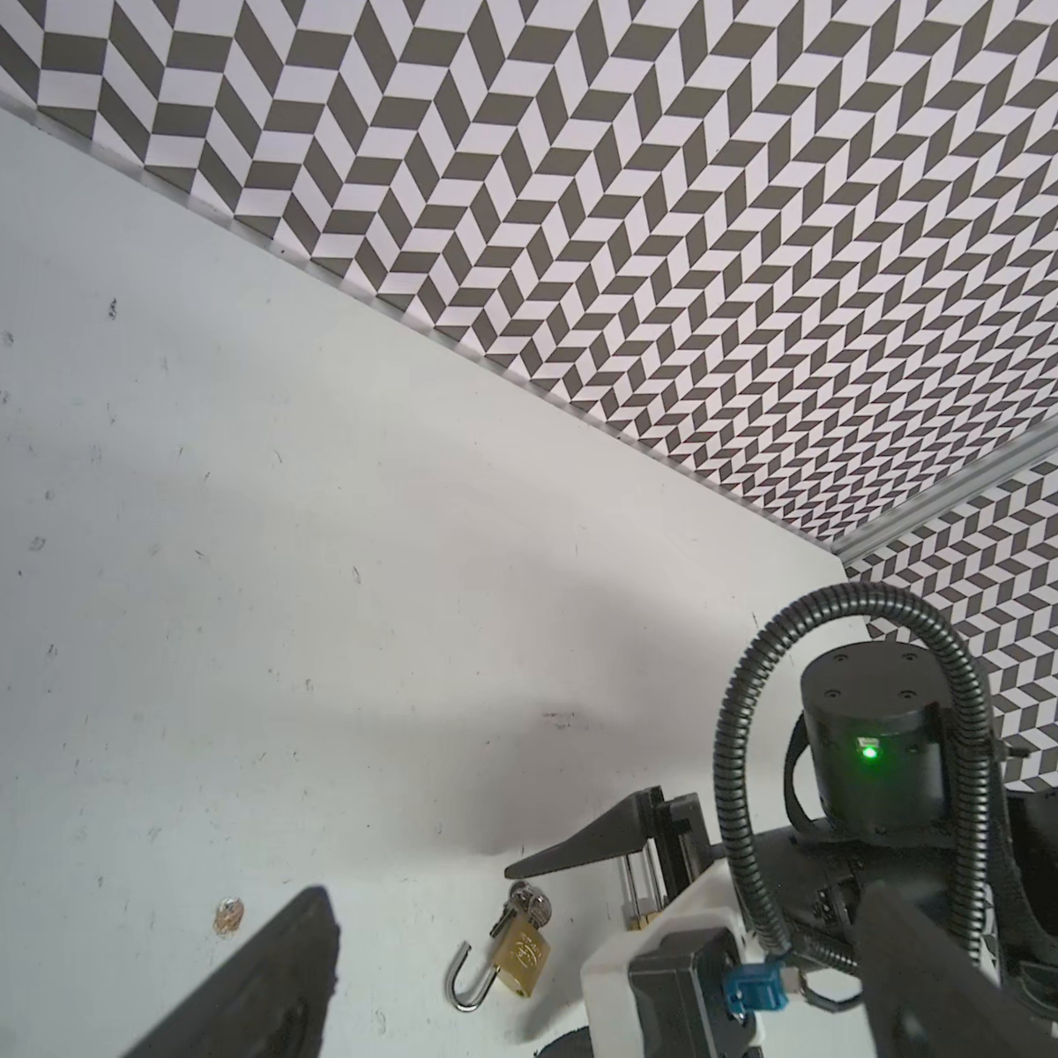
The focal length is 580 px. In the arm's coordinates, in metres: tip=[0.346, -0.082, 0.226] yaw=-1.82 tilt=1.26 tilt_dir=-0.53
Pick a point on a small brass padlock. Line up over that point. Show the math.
Small brass padlock: at (518, 957)
Where the gripper would land: (223, 1029)
Offset right in the picture ~ 0.123 m
Offset up in the picture ~ 0.032 m
Picture right, in the arm's axes = (cos(yaw), sin(yaw)) = (cos(-1.82), sin(-1.82)) = (-0.247, -0.969)
Picture up, in the arm's axes = (-sin(yaw), cos(yaw)) = (0.969, -0.247)
Move = offset right * picture right + offset up * picture up = 0.123 * (-0.247, -0.969) + 0.032 * (0.969, -0.247) = (0.001, -0.127) m
Goal = tip + move = (0.346, -0.082) + (0.001, -0.127) = (0.347, -0.209) m
Distance to move = sqrt(0.001**2 + (-0.127)**2) = 0.127 m
Already lined up (within 0.02 m)? 0.127 >= 0.02, so no
